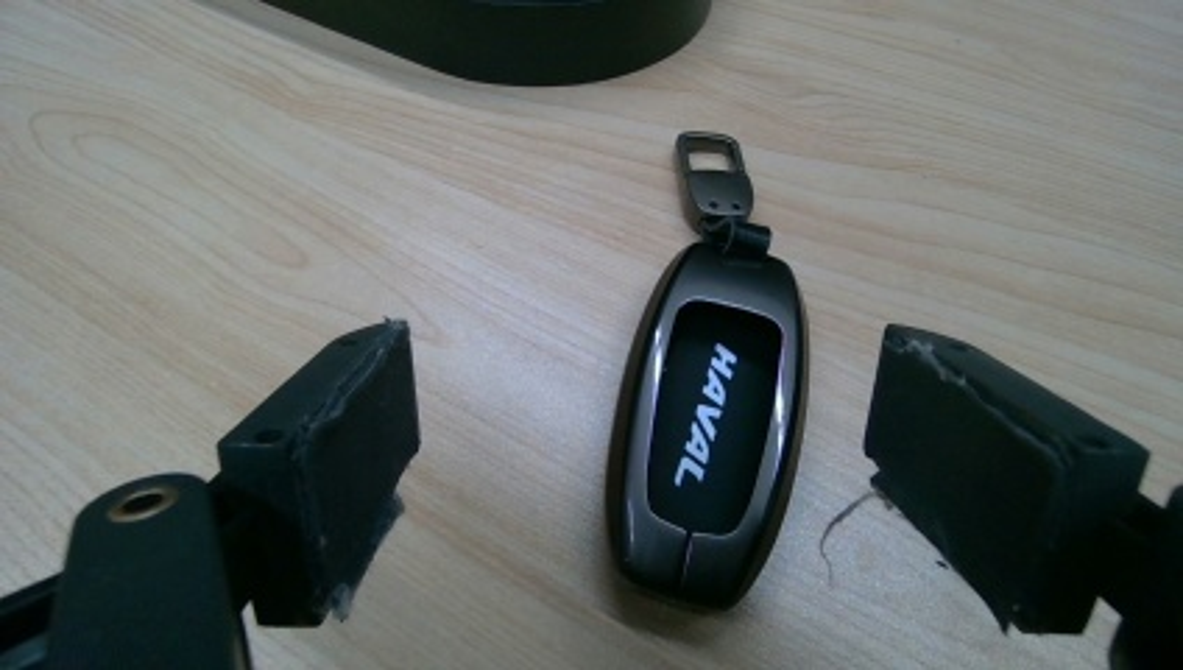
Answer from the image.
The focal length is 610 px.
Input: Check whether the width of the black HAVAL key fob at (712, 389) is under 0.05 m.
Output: Yep.
